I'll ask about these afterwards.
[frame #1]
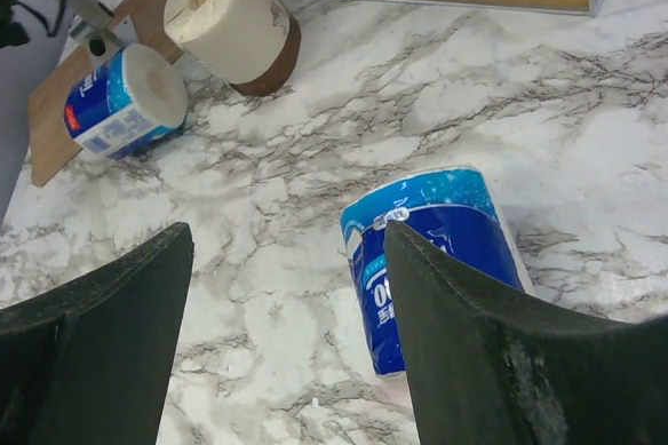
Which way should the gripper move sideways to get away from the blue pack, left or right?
left
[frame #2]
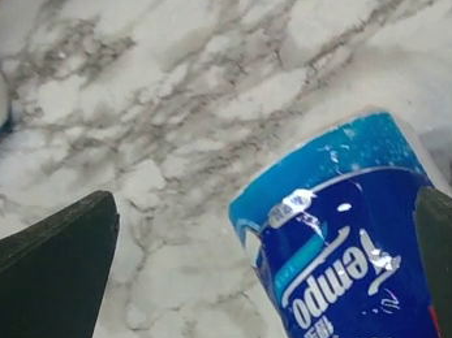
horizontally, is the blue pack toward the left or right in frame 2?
right
